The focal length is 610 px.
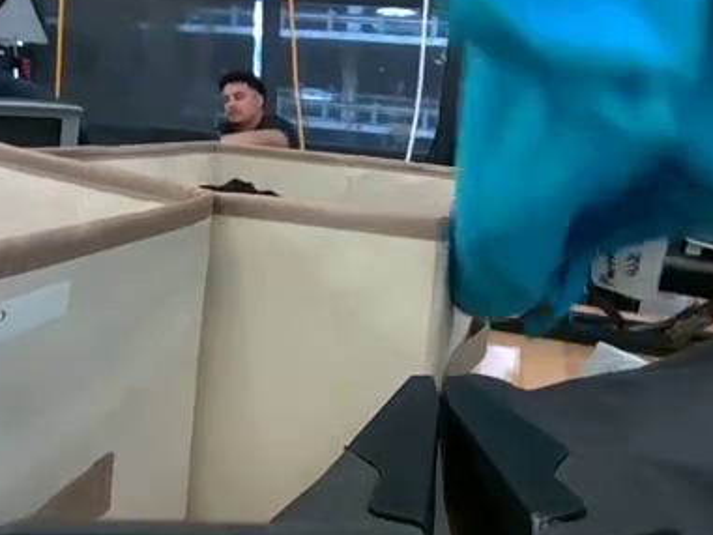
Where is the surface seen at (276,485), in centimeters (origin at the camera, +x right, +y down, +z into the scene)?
(-4.1, 11.0, 30.0)

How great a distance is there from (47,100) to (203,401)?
1099 mm

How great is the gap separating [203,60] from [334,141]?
65.0cm

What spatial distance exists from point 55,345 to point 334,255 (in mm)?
117

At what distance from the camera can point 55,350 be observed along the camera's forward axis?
0.606ft

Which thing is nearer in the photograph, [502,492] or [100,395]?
[502,492]

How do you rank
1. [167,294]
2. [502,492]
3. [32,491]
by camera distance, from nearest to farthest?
[502,492] < [32,491] < [167,294]

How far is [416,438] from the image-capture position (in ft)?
0.255

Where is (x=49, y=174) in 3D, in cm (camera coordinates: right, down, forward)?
(-14.4, -4.3, 28.7)

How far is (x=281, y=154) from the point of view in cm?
56.9

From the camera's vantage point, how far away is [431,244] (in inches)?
9.91

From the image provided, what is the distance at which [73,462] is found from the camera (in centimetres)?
20.6

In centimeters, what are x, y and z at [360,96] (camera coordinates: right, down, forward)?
(1.5, -70.4, 253.8)

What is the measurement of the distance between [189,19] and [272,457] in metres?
2.633

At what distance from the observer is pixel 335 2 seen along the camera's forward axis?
8.184 ft

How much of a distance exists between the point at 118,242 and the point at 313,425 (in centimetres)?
13.2

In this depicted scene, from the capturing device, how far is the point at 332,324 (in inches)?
10.65

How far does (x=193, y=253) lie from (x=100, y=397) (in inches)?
2.76

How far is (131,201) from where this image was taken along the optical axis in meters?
0.277

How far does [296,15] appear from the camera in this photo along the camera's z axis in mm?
2523

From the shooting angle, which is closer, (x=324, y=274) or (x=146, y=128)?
(x=324, y=274)

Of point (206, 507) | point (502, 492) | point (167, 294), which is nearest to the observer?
point (502, 492)

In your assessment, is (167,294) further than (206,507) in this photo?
No
